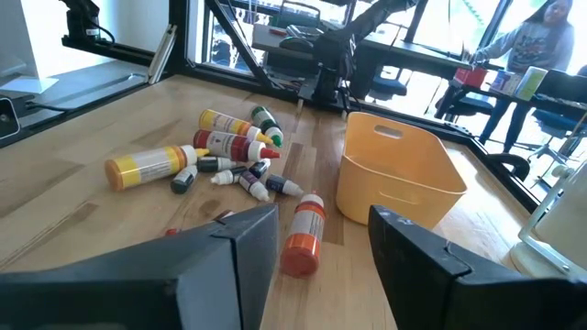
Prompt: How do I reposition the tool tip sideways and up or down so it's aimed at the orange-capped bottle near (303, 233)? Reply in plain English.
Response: Centering the claw on the orange-capped bottle near (303, 233) means moving it 6 mm left and 98 mm down.

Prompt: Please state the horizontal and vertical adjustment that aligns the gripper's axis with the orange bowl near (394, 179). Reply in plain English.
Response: To line the gripper up with the orange bowl near (394, 179) in its own frame, it should move 87 mm right and 63 mm down.

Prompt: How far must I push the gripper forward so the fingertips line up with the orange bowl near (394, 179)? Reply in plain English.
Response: To be level with the orange bowl near (394, 179), the gripper must still advance 183 mm.

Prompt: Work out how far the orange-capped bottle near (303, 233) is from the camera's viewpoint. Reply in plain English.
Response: The distance between the lens and the orange-capped bottle near (303, 233) is 274 mm.

